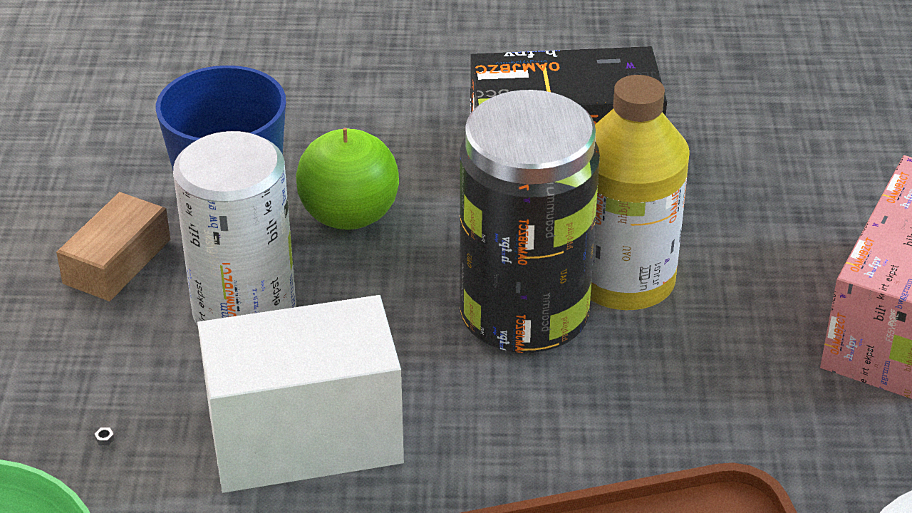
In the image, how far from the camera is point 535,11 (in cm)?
139.2

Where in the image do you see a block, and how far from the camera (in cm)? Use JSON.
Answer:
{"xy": [113, 246], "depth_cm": 113.1}

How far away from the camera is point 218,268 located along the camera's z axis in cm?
106.2

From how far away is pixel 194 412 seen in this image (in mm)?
1062

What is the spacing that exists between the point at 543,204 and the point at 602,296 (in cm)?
13.3

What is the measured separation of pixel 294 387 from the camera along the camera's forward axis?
3.185 feet

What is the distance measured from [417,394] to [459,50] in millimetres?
368

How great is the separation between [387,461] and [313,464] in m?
0.044

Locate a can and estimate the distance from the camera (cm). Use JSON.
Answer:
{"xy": [234, 226], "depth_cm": 104.0}

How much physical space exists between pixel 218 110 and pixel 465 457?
298 millimetres

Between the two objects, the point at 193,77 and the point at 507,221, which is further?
the point at 193,77

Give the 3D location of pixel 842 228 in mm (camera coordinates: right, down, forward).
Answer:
(260, -19, 1191)

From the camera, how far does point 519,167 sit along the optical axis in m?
1.002

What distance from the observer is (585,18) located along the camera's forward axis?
138.3 centimetres

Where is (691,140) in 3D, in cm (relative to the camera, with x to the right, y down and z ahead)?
(16.9, -8.3, 126.5)

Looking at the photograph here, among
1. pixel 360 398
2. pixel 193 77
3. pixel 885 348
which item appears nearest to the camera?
pixel 360 398

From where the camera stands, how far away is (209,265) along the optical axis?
1063 millimetres

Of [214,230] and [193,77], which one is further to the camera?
[193,77]

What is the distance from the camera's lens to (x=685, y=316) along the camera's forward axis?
1125 millimetres
